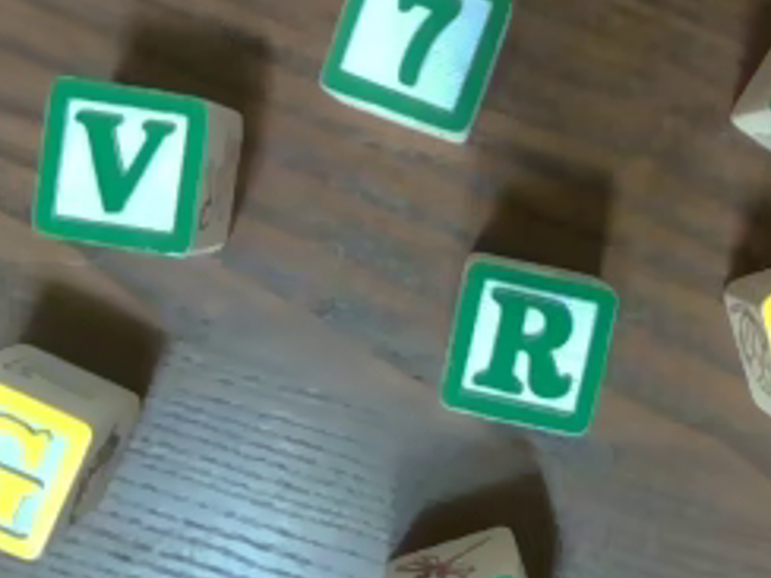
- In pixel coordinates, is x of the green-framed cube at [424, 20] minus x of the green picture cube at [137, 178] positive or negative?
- positive
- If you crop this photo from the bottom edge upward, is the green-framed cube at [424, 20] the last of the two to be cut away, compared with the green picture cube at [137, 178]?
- yes
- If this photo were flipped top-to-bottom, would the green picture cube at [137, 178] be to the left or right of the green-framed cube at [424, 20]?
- left
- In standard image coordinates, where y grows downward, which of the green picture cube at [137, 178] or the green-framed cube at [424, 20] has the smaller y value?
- the green-framed cube
